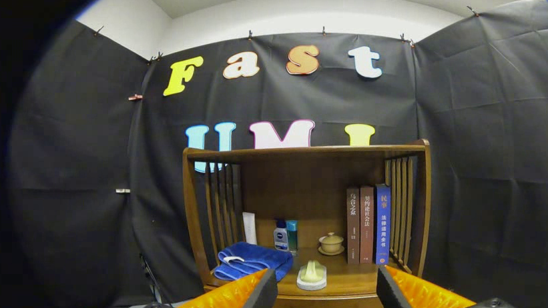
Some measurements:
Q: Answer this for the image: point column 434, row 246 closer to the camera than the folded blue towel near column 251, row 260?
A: No.
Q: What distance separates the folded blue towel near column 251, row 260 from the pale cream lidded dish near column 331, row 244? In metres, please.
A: 0.270
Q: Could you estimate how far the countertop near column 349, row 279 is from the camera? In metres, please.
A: 0.447
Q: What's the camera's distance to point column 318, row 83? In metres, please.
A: 1.230
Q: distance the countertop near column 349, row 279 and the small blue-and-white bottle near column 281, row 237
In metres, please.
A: 0.308
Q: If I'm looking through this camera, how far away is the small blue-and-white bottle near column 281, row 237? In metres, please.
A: 0.706
